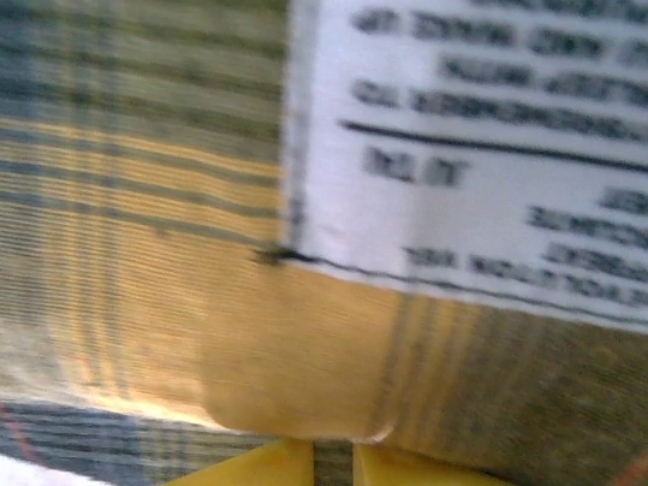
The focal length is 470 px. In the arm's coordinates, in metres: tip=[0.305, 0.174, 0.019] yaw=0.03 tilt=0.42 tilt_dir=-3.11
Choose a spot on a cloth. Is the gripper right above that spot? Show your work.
Cloth: pixel (114, 111)
Spot straight below the gripper: (336, 458)
Offset right in the picture ~ -0.020 m
Offset up in the picture ~ 0.066 m
Picture right, in the arm's axes = (cos(yaw), sin(yaw)) = (cos(0.03), sin(0.03)) = (1.000, 0.030)
Picture up, in the arm's axes = (-sin(yaw), cos(yaw)) = (-0.030, 1.000)
Move = offset right * picture right + offset up * picture up = -0.020 * (1.000, 0.030) + 0.066 * (-0.030, 1.000) = (-0.022, 0.065) m
Goal = tip + move = (0.305, 0.174) + (-0.022, 0.065) = (0.283, 0.239) m
Distance to move = sqrt((-0.022)**2 + 0.065**2) = 0.069 m
Lined up (within 0.02 m)? 0.069 >= 0.02, so no
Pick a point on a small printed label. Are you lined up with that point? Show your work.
Small printed label: pixel (503, 147)
Spot straight below the gripper: (336, 458)
Offset right in the picture ~ 0.023 m
Offset up in the picture ~ 0.063 m
Picture right, in the arm's axes = (cos(yaw), sin(yaw)) = (cos(0.03), sin(0.03)) = (1.000, 0.030)
Picture up, in the arm's axes = (-sin(yaw), cos(yaw)) = (-0.030, 1.000)
Move = offset right * picture right + offset up * picture up = 0.023 * (1.000, 0.030) + 0.063 * (-0.030, 1.000) = (0.021, 0.064) m
Goal = tip + move = (0.305, 0.174) + (0.021, 0.064) = (0.326, 0.238) m
Distance to move = sqrt(0.021**2 + 0.064**2) = 0.067 m
Lined up (within 0.02 m)? 0.067 >= 0.02, so no
